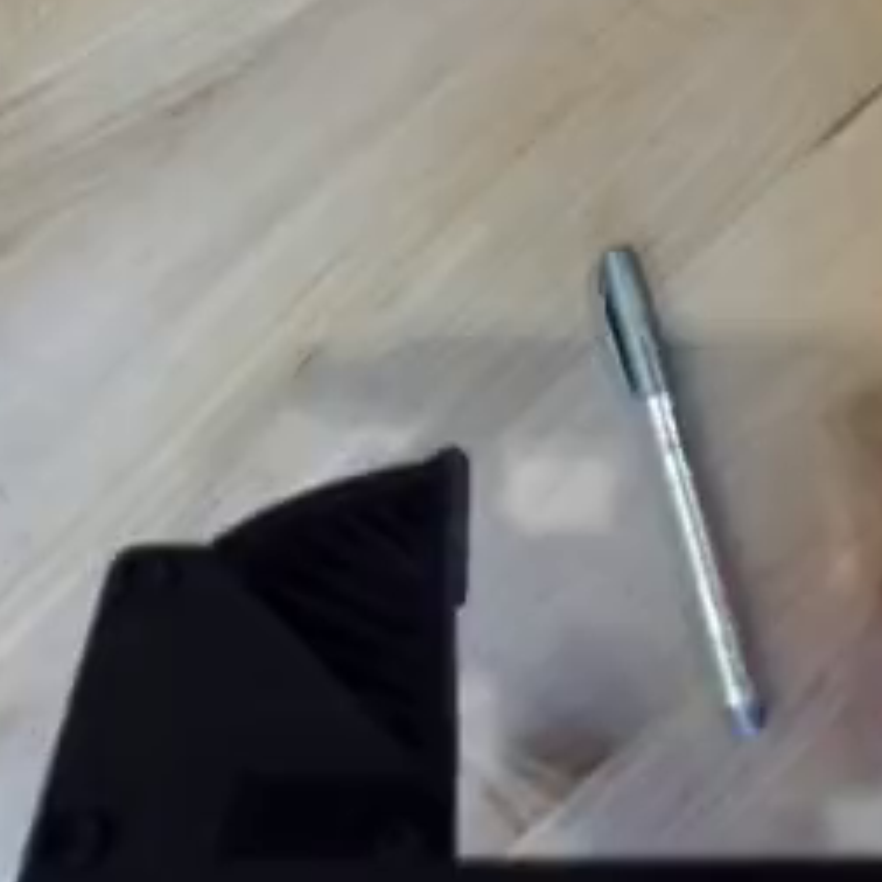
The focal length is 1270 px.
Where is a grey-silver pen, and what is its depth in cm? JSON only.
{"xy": [631, 316], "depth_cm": 36.7}
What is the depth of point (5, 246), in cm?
39.2
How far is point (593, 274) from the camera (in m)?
0.38
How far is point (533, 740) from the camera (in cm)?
36.6
